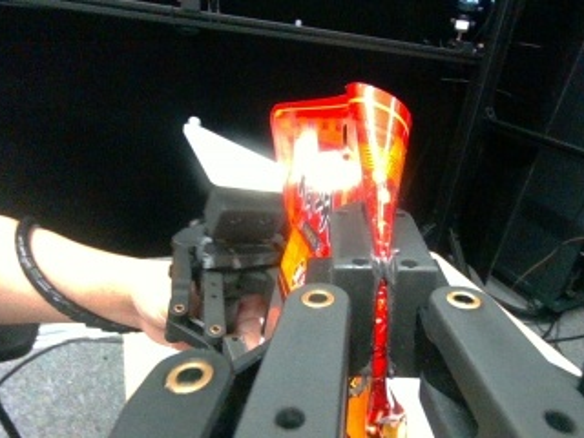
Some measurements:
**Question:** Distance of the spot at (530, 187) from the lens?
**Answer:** Estimated at 151.6 centimetres.

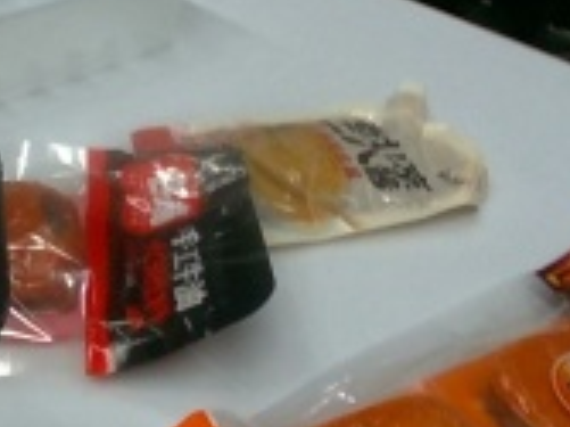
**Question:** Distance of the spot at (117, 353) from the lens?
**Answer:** Estimated at 23.8 centimetres.

